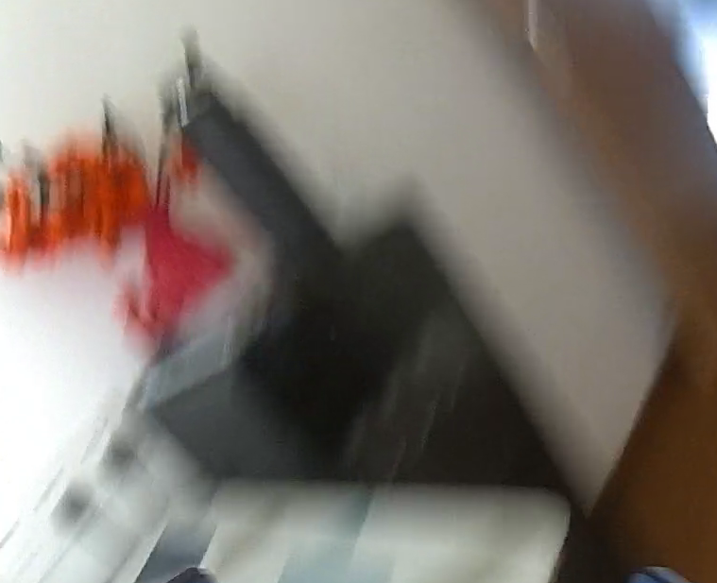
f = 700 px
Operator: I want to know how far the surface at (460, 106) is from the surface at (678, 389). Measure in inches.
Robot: 37.4 in or so.
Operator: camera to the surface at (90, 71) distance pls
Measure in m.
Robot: The surface at (90, 71) sits about 0.962 m away.
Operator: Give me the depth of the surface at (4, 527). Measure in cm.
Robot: It's roughly 73.9 cm from the lens.
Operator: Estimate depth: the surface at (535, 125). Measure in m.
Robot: Somewhere near 1.611 m.
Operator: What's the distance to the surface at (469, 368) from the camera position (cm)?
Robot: Roughly 82.2 cm.
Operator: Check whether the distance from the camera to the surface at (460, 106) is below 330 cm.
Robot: Yes
